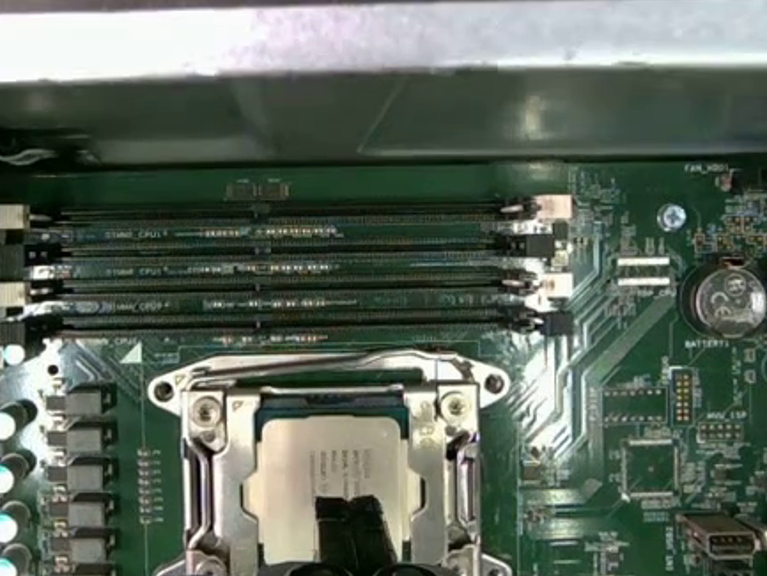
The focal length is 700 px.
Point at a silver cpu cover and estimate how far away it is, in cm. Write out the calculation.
Pixel: (270, 445)
Edges: (185, 477), (479, 474)
Size in pixels = sqrt((479 - 185)^2 + (477 - 474)^2) = 294 px
Real size: about 8.3 cm
Distance = focal length * real size / size in pixels = 700 * 8.3 / 294 = 19.8 cm
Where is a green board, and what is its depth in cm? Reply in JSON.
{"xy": [636, 419], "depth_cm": 20.2}
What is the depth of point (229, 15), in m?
0.05
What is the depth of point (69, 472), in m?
0.20
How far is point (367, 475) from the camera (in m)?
0.19
